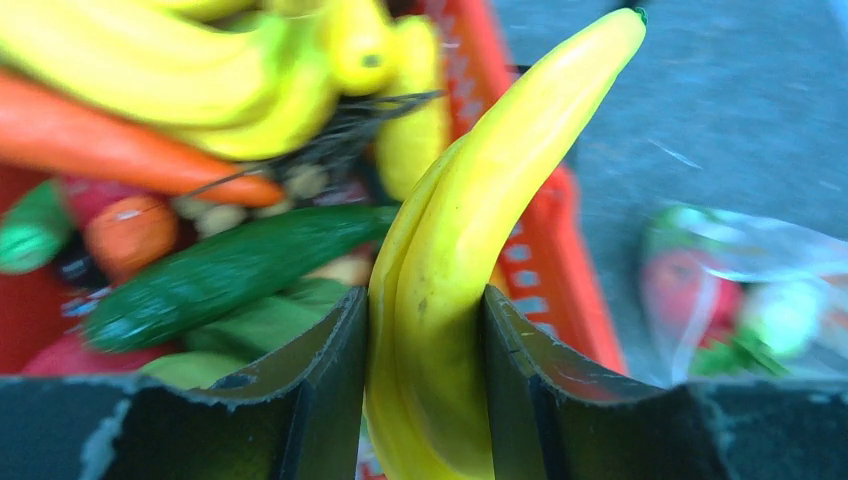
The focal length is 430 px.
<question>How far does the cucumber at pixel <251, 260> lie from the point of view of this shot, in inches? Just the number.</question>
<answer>9.5</answer>
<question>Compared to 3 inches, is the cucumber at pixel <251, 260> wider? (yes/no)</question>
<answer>No.</answer>
